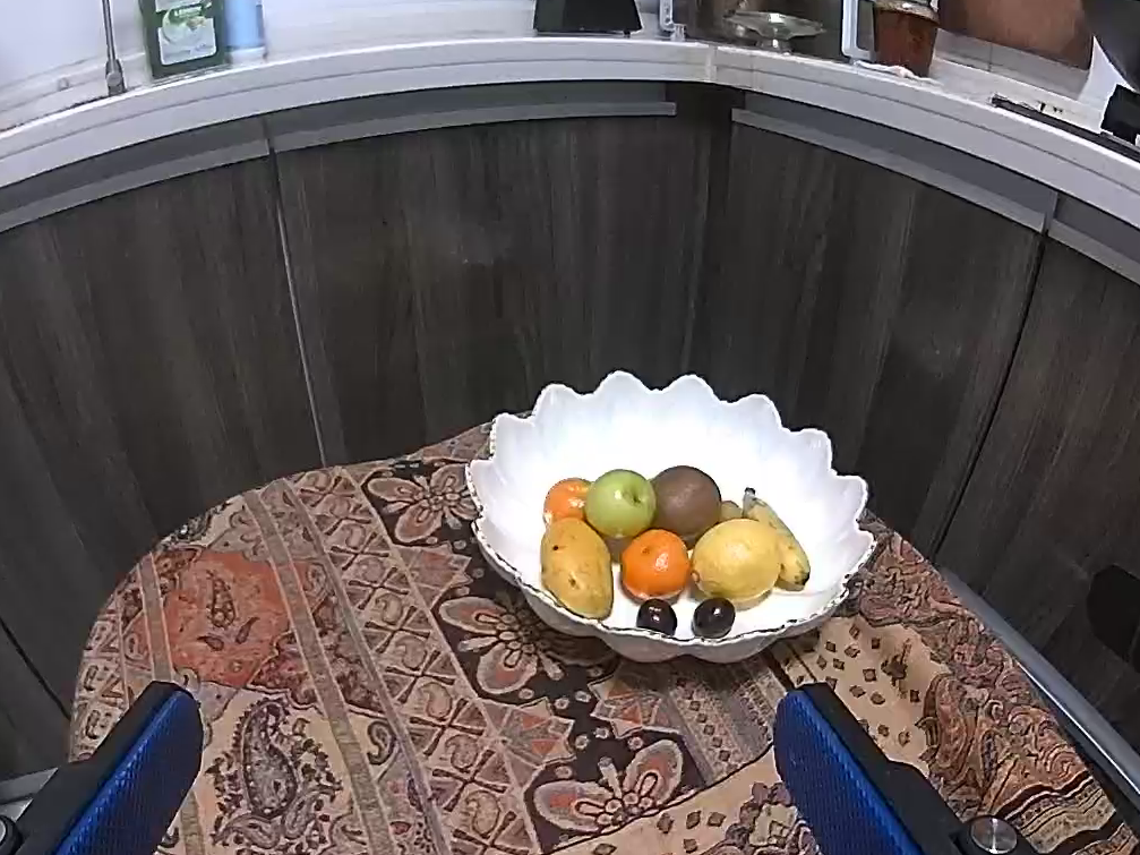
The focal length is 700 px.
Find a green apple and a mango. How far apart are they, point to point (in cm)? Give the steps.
Green apple: pixel (618, 499), depth ≈ 45.3 cm
Mango: pixel (576, 565), depth ≈ 43.8 cm
Gap across the image ≈ 5.1 cm
Depth gap = 45.3 - 43.8 = 1.5 cm
Total distance = sqrt(gap across the image^2 + depth gap^2) = sqrt(5.1^2 + 1.5^2) = 5.3 cm
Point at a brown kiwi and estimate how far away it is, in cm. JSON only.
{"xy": [686, 499], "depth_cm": 47.2}
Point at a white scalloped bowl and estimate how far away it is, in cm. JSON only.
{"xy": [820, 503], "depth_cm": 47.6}
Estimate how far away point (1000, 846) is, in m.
0.057
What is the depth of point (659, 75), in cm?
56.1
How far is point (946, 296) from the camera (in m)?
0.448
